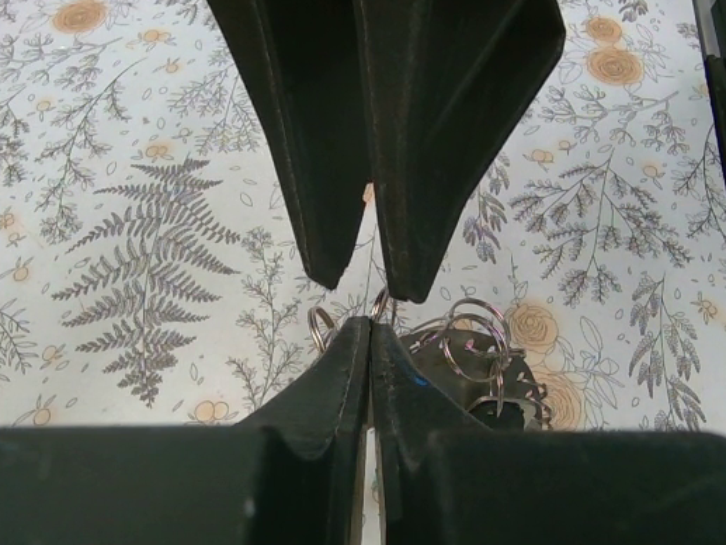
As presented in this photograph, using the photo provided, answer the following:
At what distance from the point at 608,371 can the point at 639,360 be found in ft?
0.06

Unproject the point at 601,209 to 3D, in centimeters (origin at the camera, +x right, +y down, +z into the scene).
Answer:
(14.2, -3.7, 32.4)

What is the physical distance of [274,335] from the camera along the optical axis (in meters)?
0.29

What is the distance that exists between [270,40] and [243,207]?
217 mm

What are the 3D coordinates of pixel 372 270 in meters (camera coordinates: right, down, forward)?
(0.006, -0.001, 0.307)

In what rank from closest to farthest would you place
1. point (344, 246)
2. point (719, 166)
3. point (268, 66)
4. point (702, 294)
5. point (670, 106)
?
point (268, 66)
point (344, 246)
point (702, 294)
point (719, 166)
point (670, 106)

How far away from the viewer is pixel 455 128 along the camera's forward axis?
5.05 inches

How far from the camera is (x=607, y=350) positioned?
0.28m

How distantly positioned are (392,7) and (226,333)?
21.9 cm

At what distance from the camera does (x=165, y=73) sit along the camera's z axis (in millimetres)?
390

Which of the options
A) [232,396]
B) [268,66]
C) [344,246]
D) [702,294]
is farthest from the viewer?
[702,294]

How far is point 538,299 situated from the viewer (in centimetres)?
29.6

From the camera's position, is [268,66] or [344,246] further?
[344,246]

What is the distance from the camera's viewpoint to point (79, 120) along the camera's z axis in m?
0.37

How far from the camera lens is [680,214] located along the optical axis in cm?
32.1

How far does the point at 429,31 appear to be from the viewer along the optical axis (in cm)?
10.7

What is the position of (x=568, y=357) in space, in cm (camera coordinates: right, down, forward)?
(10.5, 4.3, 27.9)

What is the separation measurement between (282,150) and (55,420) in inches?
8.50

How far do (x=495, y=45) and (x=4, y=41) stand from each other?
16.95 inches

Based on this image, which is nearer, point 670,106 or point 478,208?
point 478,208

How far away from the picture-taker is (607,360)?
278 millimetres

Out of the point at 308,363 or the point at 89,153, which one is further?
the point at 89,153

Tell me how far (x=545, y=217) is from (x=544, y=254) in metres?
0.03
